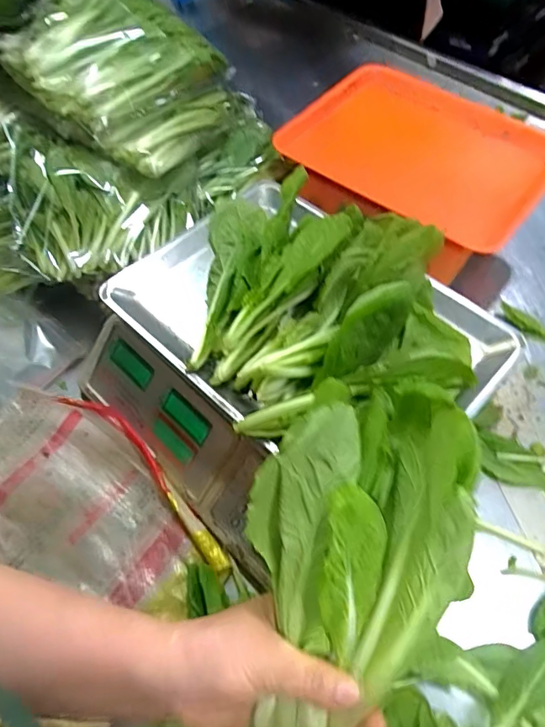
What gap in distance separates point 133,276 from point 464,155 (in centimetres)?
50.1

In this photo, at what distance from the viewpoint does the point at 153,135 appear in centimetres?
53.7

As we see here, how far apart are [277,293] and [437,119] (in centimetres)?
43.0

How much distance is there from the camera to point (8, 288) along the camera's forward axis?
60.9 centimetres

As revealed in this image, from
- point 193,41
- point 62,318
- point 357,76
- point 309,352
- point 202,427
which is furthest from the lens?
point 357,76

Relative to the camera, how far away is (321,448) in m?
0.291

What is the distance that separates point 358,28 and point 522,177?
1.902 feet

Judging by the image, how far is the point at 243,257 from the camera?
50.0 cm

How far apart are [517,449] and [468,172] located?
413 millimetres

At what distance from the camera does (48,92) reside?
0.511 m

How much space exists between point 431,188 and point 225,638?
67.9 centimetres

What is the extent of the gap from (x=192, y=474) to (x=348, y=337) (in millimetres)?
203

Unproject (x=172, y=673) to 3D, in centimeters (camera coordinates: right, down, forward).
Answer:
(-5.5, 17.1, 27.9)

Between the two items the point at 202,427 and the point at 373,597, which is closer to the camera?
the point at 373,597

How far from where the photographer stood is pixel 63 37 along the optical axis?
0.526m

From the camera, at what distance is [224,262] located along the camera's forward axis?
0.515m

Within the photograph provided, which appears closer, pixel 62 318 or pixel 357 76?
pixel 62 318

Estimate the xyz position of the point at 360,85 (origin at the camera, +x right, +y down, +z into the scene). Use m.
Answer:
(0.121, -0.382, 0.699)

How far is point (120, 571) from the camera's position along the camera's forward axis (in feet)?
1.520

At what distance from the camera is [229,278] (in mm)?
475

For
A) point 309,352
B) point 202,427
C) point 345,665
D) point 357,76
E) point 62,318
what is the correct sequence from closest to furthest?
1. point 345,665
2. point 309,352
3. point 202,427
4. point 62,318
5. point 357,76

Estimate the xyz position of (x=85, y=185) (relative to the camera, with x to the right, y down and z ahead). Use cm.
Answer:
(-19.6, -18.6, 52.6)

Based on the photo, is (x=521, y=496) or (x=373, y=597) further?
(x=521, y=496)
